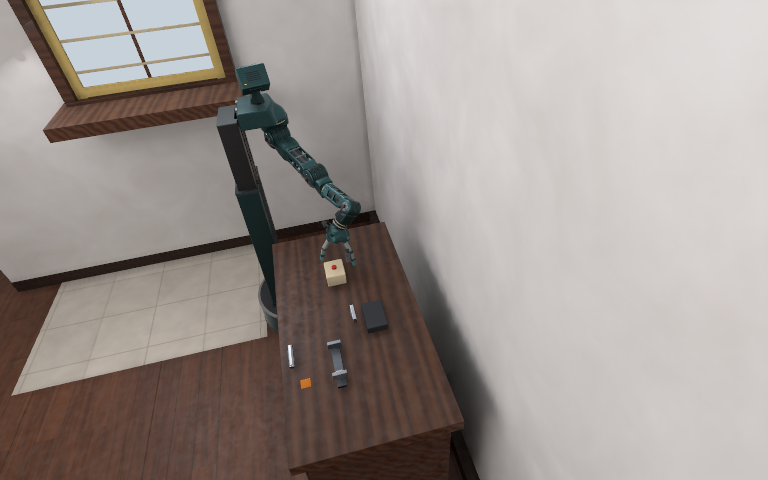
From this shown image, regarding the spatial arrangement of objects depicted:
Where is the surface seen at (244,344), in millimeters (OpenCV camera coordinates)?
(-864, 648, 2745)

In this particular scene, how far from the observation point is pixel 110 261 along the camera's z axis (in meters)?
3.281

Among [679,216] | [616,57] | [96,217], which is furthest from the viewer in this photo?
[96,217]

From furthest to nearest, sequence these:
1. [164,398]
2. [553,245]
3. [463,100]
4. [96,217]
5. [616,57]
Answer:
[96,217], [164,398], [463,100], [553,245], [616,57]

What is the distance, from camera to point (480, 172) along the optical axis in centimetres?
123.4

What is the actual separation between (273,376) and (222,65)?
1818mm

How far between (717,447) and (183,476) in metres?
2.290

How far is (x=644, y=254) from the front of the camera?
667 mm

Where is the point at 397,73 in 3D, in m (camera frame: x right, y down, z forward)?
(0.059, -0.725, 1.929)

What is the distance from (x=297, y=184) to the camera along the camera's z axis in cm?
324.9

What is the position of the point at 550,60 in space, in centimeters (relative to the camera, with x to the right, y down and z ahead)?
(30.1, -32.5, 80.1)

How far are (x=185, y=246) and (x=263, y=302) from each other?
3.573 feet

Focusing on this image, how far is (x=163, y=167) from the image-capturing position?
293.1 cm

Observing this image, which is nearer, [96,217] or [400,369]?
[400,369]

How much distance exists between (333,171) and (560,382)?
2.505m

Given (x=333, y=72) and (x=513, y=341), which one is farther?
(x=333, y=72)

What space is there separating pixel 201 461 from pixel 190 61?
216.9cm

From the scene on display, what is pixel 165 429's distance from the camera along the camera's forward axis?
7.725 ft

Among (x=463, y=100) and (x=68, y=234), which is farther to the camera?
(x=68, y=234)

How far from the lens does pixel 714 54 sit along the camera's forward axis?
1.621 feet

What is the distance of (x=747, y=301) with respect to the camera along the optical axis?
0.517 meters

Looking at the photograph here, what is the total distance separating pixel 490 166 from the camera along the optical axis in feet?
3.801

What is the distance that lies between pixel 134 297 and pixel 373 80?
2.224 meters
